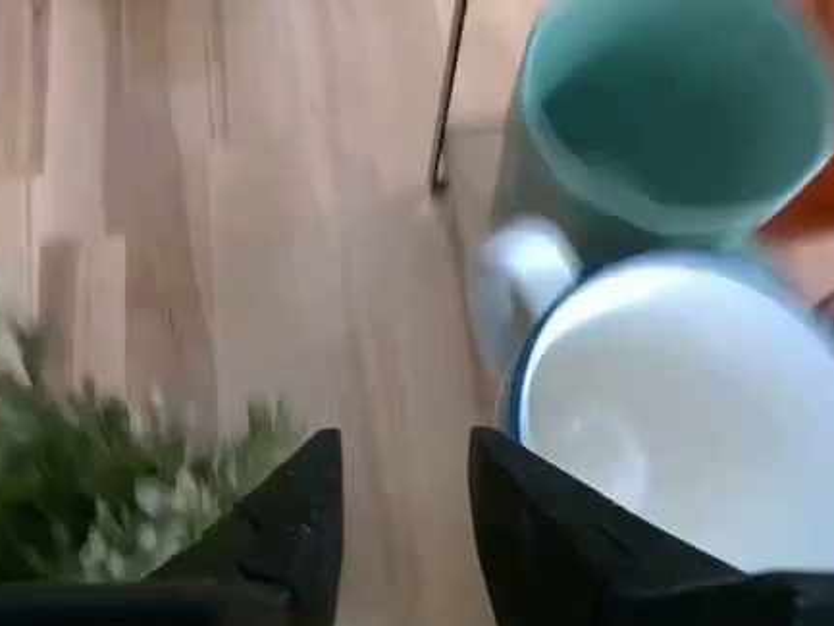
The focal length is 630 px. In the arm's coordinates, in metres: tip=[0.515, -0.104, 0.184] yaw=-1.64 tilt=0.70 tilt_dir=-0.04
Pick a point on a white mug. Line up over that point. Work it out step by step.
White mug: pixel (698, 413)
Spot straight below the gripper: (386, 523)
Offset right in the picture ≈ 0.068 m
Offset up in the picture ≈ 0.015 m
Picture right, in the arm's axes = (cos(yaw), sin(yaw)) = (cos(-1.64), sin(-1.64)) = (-0.069, -0.998)
Picture up, in the arm's axes = (-sin(yaw), cos(yaw)) = (0.998, -0.069)
Move = offset right × picture right + offset up × picture up = 0.068 × (-0.069, -0.998) + 0.015 × (0.998, -0.069) = (0.010, -0.069) m
Target = tip + move = (0.515, -0.104) + (0.010, -0.069) = (0.525, -0.173) m
Distance to move = √(0.010² + (-0.069)²) = 0.070 m
Lined up before moving (within 0.02 m)? 0.070 ≥ 0.02, so no
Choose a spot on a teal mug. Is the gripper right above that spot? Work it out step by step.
Teal mug: pixel (669, 104)
Spot straight below the gripper: (386, 523)
Offset right in the picture ≈ 0.102 m
Offset up in the picture ≈ 0.139 m
Picture right, in the arm's axes = (cos(yaw), sin(yaw)) = (cos(-1.64), sin(-1.64)) = (-0.069, -0.998)
Picture up, in the arm's axes = (-sin(yaw), cos(yaw)) = (0.998, -0.069)
Move = offset right × picture right + offset up × picture up = 0.102 × (-0.069, -0.998) + 0.139 × (0.998, -0.069) = (0.132, -0.111) m
Target = tip + move = (0.515, -0.104) + (0.132, -0.111) = (0.647, -0.215) m
Distance to move = √(0.132² + (-0.111)²) = 0.172 m
Lined up (within 0.02 m)? 0.172 ≥ 0.02, so no
